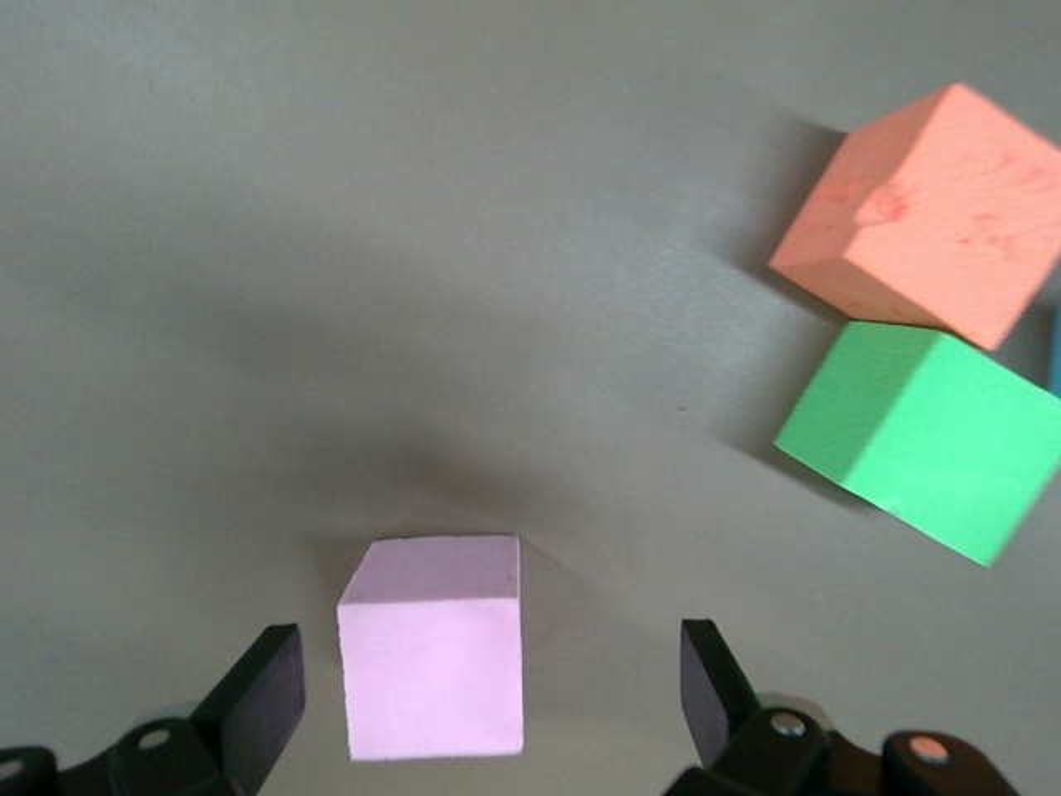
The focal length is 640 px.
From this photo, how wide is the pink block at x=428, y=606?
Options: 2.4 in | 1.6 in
2.4 in
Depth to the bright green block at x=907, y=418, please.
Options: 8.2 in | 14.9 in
8.2 in
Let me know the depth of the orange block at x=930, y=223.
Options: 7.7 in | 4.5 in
7.7 in
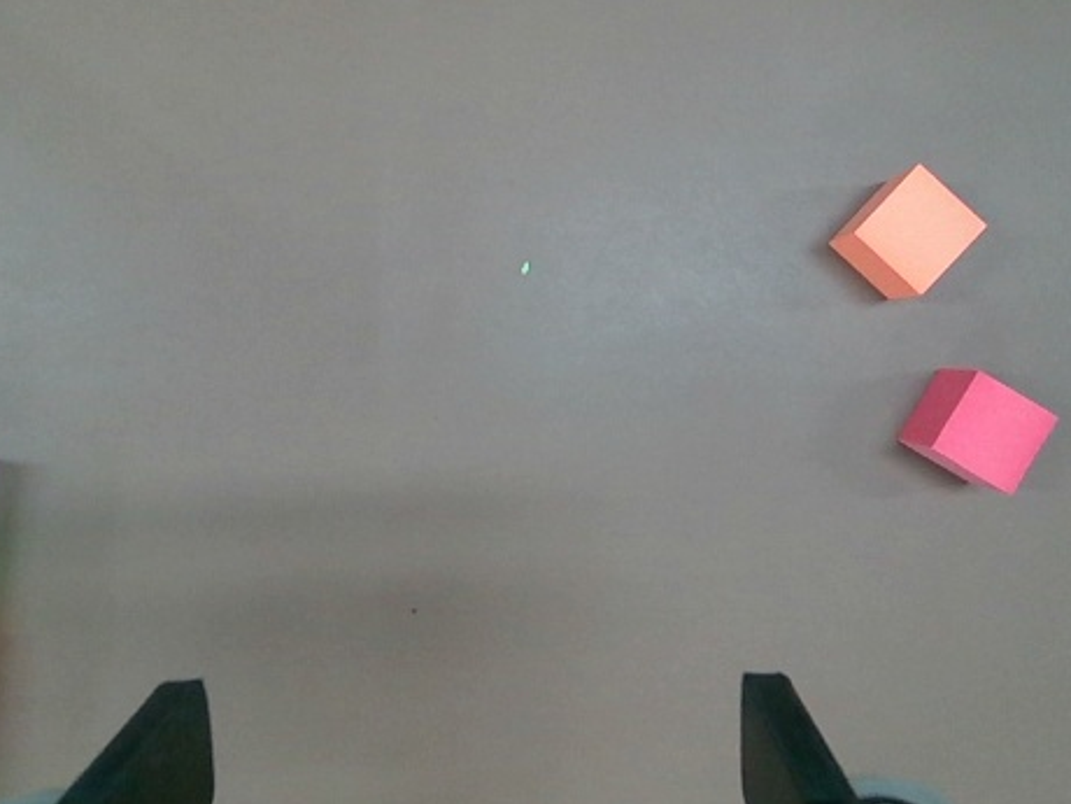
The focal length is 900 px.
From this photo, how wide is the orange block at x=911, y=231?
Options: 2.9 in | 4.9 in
2.9 in
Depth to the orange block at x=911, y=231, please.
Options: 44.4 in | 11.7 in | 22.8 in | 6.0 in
22.8 in
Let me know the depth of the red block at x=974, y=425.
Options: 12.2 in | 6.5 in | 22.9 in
22.9 in
